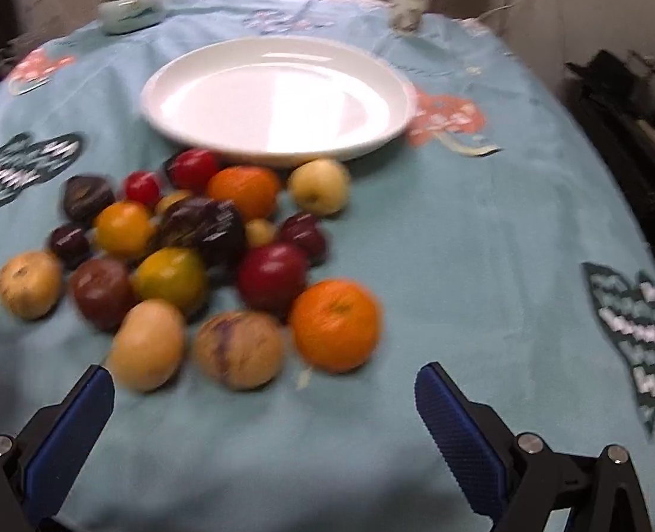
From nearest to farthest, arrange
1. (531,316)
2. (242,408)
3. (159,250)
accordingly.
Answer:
(242,408) → (159,250) → (531,316)

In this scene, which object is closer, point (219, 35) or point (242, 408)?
point (242, 408)

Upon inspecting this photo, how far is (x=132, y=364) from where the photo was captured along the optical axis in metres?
0.137

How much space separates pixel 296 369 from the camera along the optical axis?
180 millimetres

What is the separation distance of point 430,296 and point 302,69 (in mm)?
304

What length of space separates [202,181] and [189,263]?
0.242ft

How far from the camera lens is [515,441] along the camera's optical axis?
0.235 ft

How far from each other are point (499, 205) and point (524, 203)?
1.21 inches

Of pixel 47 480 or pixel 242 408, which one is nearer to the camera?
pixel 47 480

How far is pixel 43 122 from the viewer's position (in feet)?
0.985

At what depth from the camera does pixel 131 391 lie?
157 mm

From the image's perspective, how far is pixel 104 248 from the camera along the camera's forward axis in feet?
0.621

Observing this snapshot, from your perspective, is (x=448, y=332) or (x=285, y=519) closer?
(x=285, y=519)

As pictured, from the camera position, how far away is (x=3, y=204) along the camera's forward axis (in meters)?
0.222

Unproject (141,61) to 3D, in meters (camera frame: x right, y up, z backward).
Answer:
(-0.246, 0.288, -0.397)

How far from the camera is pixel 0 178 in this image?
0.241 metres

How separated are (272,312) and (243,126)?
193 millimetres

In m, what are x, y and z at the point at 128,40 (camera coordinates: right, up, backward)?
(-0.318, 0.387, -0.459)

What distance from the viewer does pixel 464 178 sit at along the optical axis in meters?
0.300

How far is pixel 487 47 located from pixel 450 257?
54.3 cm

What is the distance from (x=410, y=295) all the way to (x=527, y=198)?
0.171 metres

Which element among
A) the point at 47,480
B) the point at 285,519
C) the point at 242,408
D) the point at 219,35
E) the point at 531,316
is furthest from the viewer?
the point at 219,35

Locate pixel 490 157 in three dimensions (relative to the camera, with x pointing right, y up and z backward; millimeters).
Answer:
(165, 105, -325)
